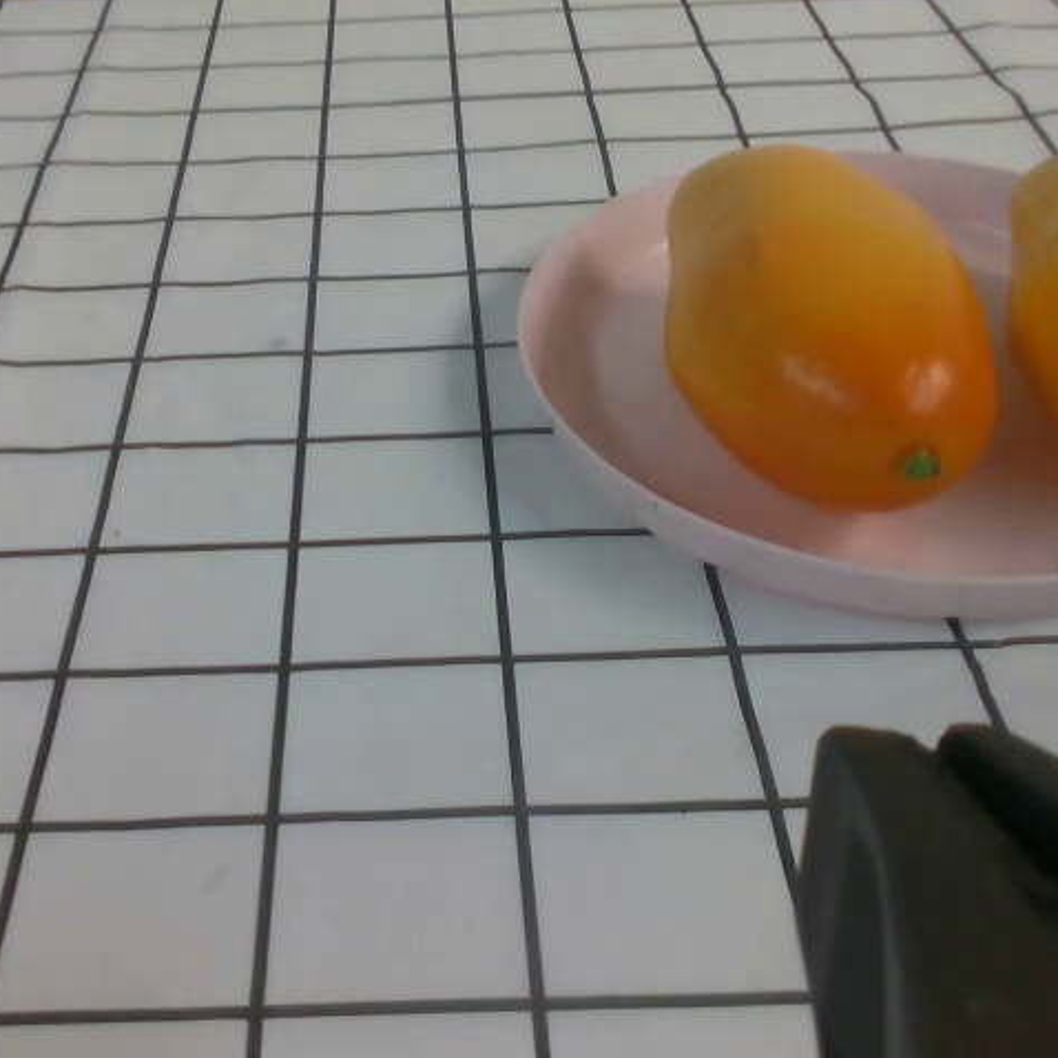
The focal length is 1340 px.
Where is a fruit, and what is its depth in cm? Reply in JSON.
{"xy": [828, 328], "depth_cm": 28.3}
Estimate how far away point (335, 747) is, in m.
0.277
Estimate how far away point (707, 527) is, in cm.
29.0
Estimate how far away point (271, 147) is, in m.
0.480
